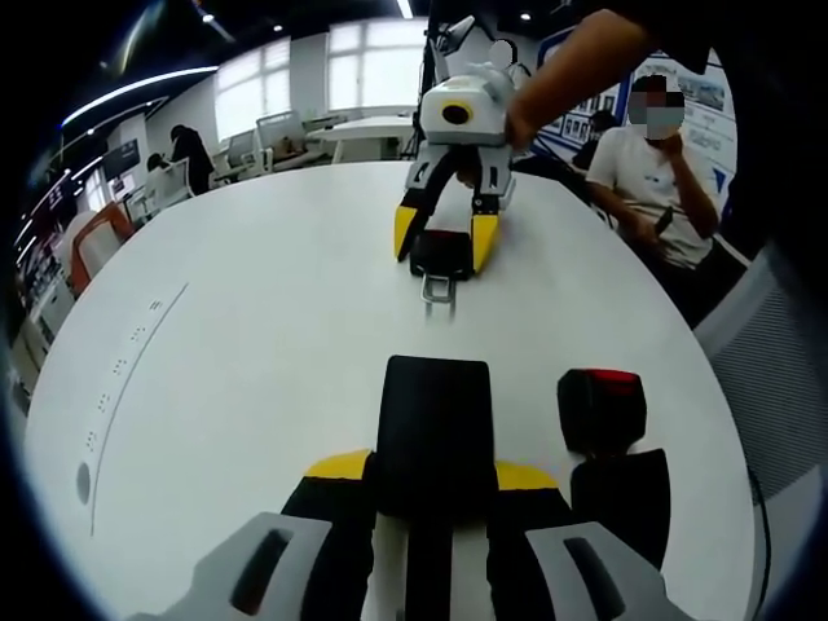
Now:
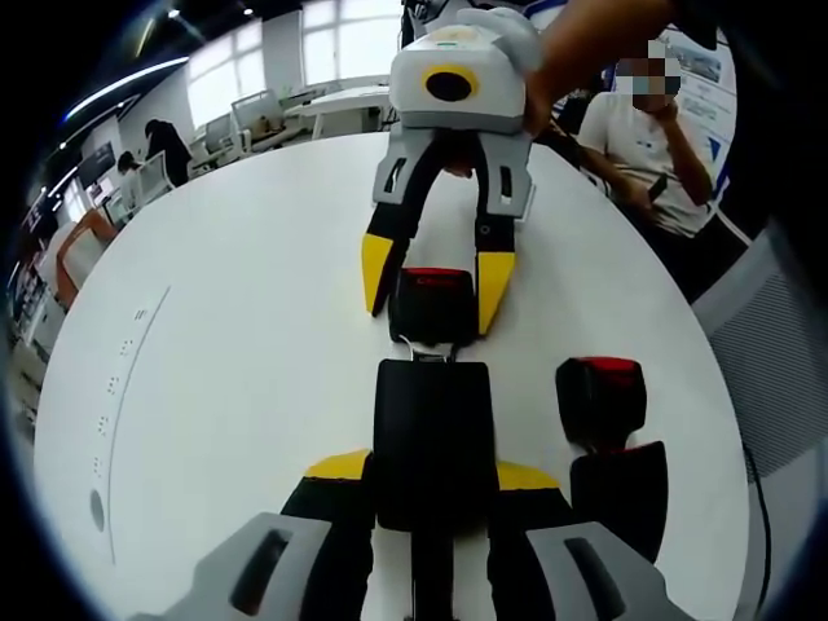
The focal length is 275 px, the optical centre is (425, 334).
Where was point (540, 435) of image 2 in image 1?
[540, 444]
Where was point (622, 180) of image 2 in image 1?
[630, 215]
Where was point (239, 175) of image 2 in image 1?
[262, 188]
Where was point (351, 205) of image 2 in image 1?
[368, 224]
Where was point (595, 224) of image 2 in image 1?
[600, 254]
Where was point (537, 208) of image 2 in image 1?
[545, 238]
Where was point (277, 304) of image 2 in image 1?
[292, 308]
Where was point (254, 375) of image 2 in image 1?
[262, 370]
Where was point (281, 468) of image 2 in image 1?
[279, 460]
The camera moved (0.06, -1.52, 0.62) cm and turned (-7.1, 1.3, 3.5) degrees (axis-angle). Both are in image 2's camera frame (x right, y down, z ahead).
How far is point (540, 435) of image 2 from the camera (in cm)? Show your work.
Match in image 1: (540, 444)
Lens distortion: too large to triangulate
Depth by eye ≈ 13.1 cm
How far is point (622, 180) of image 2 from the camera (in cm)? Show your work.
Match in image 1: (630, 215)
Lens distortion: too large to triangulate
Depth by eye ≈ 58.9 cm
